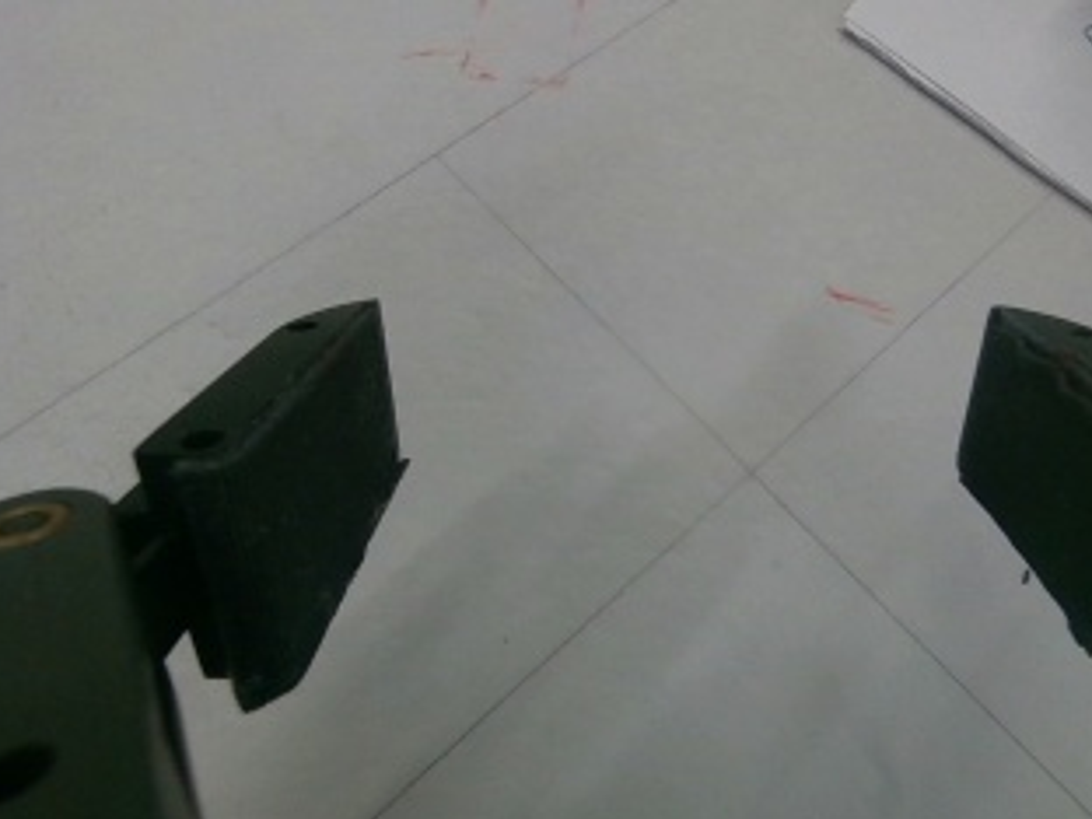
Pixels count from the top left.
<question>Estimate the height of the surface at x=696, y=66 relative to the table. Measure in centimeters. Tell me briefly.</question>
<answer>It's 0.0 centimetres up.</answer>
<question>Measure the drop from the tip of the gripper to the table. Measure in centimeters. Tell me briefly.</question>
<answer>I'd estimate 3.0 centimetres.</answer>
